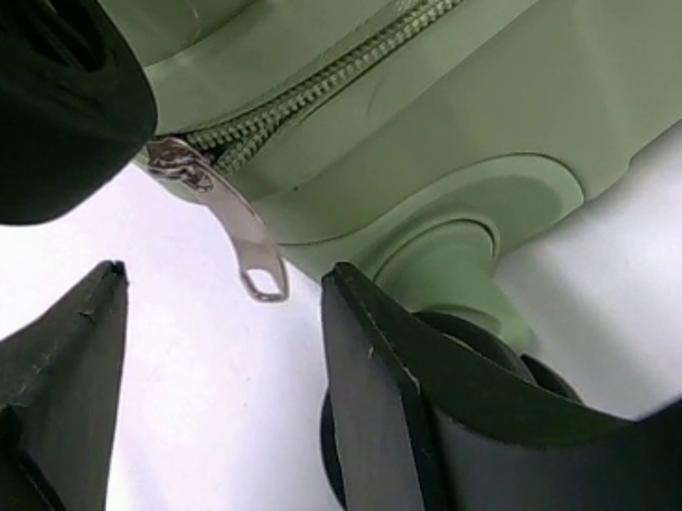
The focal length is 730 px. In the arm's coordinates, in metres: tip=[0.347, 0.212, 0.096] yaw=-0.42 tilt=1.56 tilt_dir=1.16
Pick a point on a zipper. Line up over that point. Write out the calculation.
Zipper: at (173, 160)
Spot straight below the gripper: (423, 433)
Gap right in the image: about 0.003 m
Gap up in the image: about 0.016 m
Image right, in the arm's axes = (cos(yaw), sin(yaw)) = (cos(-0.42), sin(-0.42)) = (0.913, -0.408)
Image up, in the arm's axes = (-sin(yaw), cos(yaw)) = (0.408, 0.913)
Move = gap right * image right + gap up * image up = 0.003 * (0.913, -0.408) + 0.016 * (0.408, 0.913) = (0.009, 0.013) m
Goal = tip + move = (0.347, 0.212) + (0.009, 0.013) = (0.356, 0.225) m
Distance to move = sqrt(0.009^2 + 0.013^2) = 0.016 m
Lined up already (within 0.02 m)? 0.016 < 0.02, so yes
